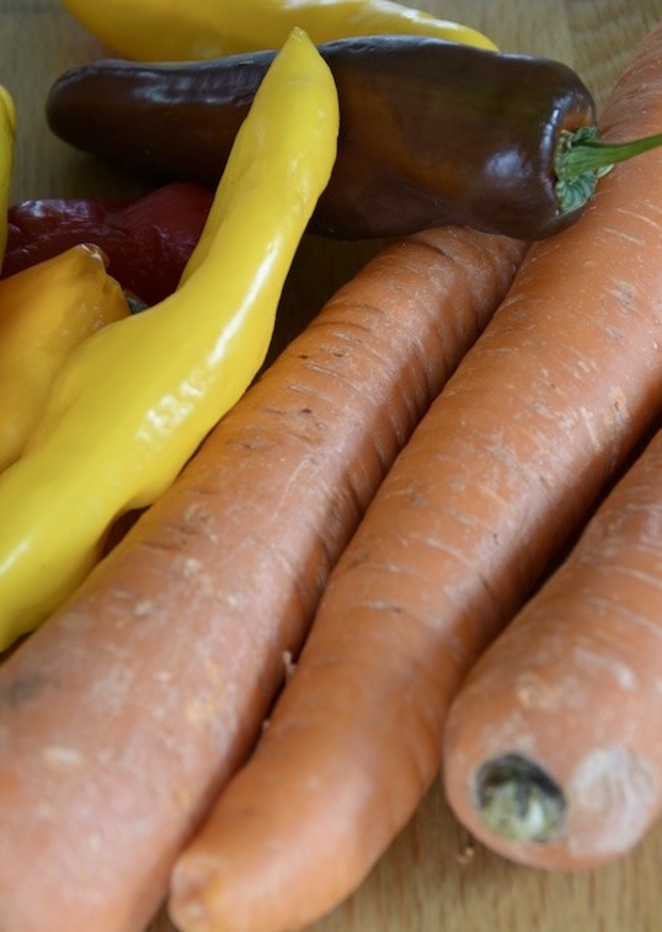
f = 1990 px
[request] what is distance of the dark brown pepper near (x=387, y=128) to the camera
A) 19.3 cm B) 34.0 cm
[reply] B
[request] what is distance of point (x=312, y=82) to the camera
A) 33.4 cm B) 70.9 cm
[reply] A
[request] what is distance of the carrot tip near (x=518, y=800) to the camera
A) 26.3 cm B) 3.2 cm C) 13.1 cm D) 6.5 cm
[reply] A
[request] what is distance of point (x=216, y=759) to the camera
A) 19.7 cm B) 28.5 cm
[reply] B
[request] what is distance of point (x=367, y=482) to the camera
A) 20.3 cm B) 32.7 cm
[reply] B
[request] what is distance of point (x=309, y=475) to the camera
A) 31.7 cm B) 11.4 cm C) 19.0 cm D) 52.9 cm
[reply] A
